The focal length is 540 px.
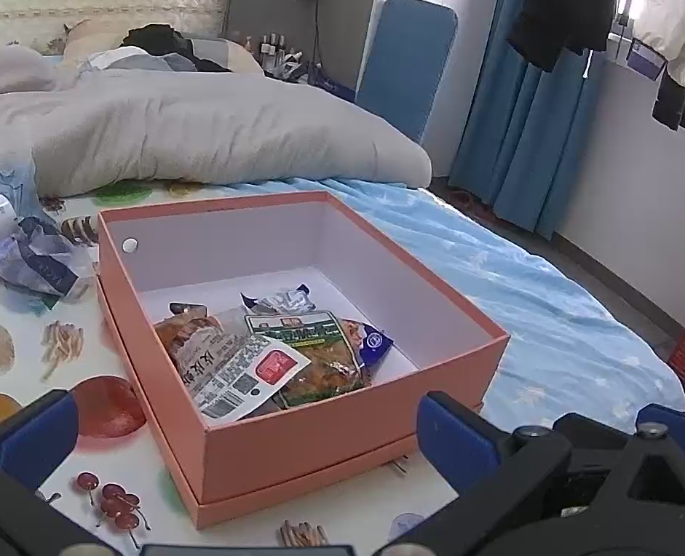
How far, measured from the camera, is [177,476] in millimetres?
402

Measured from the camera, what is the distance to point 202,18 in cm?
190.9

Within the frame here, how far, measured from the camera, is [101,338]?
0.54 m

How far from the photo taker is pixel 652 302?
2.10m

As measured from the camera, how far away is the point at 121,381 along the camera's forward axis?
0.50 m

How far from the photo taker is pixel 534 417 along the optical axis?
1.876 ft

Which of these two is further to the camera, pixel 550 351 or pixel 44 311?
pixel 550 351

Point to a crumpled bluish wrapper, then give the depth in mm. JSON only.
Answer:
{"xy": [32, 257], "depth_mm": 554}

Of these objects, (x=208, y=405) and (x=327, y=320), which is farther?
(x=327, y=320)

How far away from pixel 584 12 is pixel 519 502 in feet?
5.11

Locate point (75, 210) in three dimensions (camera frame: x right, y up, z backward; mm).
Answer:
(-403, 104, -756)

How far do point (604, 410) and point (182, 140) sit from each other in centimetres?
75.6

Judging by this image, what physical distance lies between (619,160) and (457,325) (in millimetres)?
1975

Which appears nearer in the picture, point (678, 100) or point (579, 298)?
point (579, 298)

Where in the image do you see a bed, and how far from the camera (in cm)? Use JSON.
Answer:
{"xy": [505, 265], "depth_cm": 88.9}

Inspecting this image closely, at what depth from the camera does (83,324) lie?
1.804ft

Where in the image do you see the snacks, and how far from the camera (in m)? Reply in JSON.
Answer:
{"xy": [272, 356], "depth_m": 0.467}

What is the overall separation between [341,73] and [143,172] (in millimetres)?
1445

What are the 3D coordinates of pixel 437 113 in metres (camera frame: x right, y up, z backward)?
(0.448, 0.734, -2.378)

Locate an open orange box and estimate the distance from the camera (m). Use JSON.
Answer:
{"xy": [352, 432], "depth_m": 0.413}

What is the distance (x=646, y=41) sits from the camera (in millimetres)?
973
